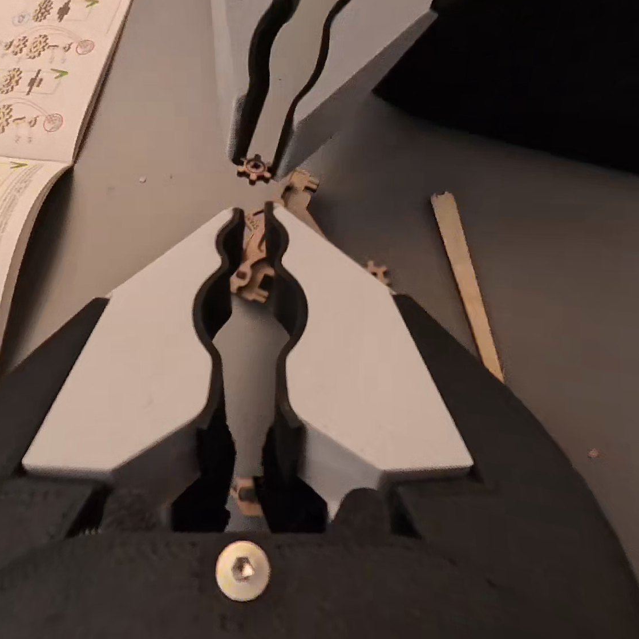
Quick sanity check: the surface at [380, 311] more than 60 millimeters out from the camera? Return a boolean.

True

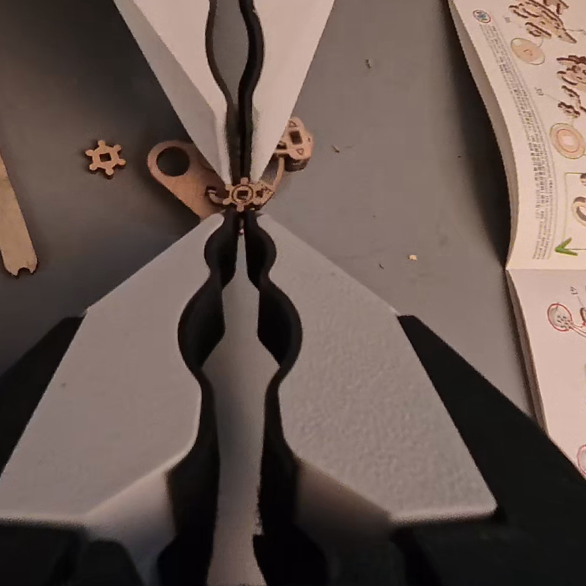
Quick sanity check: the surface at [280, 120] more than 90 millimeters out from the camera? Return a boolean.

True

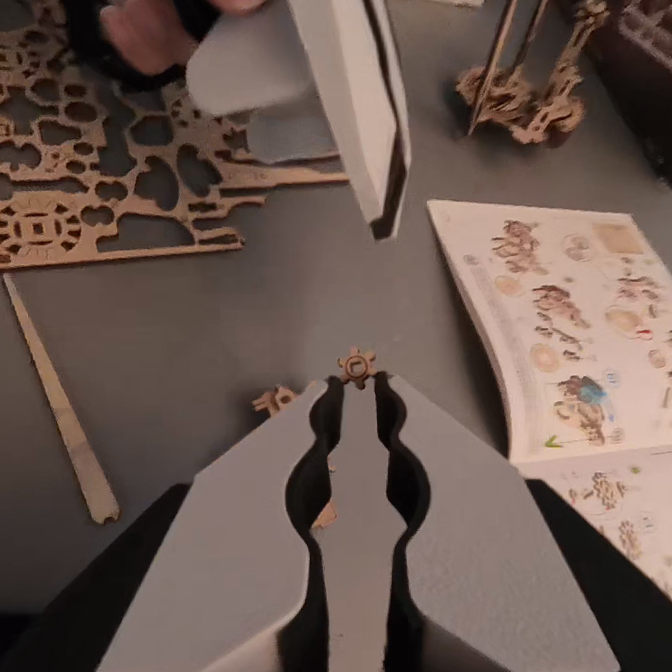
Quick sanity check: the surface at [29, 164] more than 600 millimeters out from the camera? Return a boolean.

False

